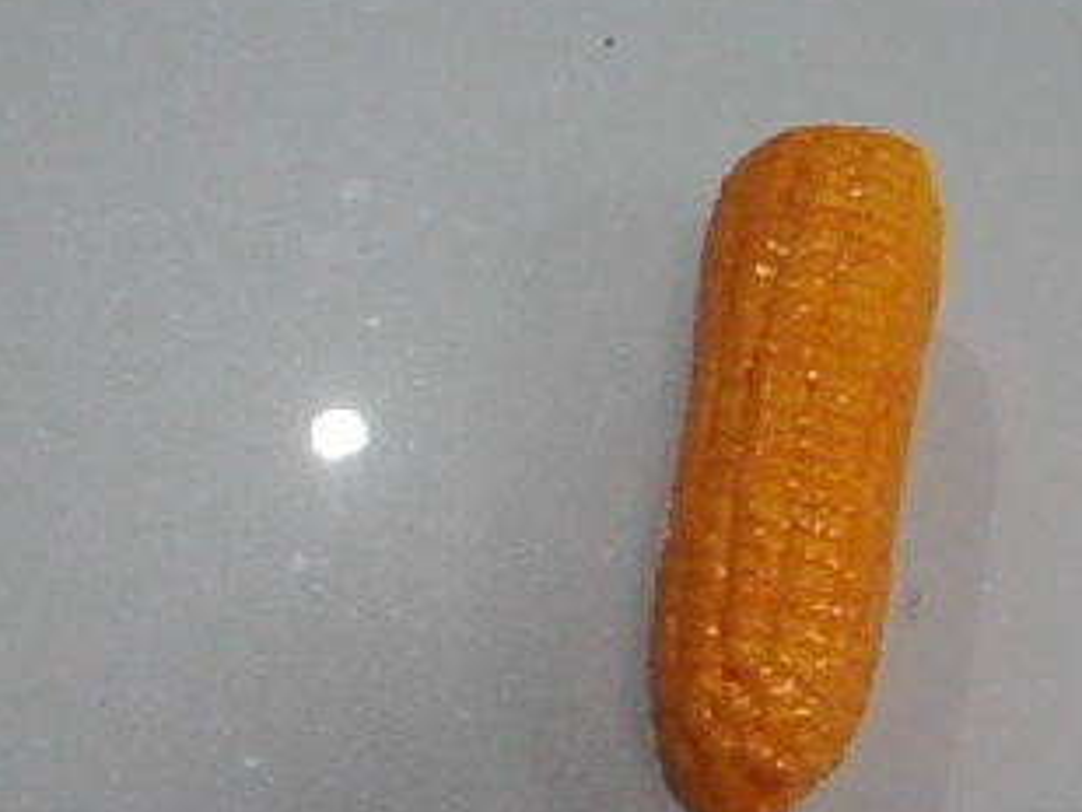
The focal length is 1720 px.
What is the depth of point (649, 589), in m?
0.318
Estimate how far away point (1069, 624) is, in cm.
31.1
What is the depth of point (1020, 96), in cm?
37.0
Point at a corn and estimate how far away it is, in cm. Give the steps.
Position in the image: (824, 250)
Edges: (681, 471), (899, 503)
Size in pixels = sqrt((899 - 681)**2 + (503 - 471)**2) = 220 px
Physical size ~ 3.7 cm
Depth = focal length * physical size / size in pixels = 1720 * 3.7 / 220 = 28.9 cm
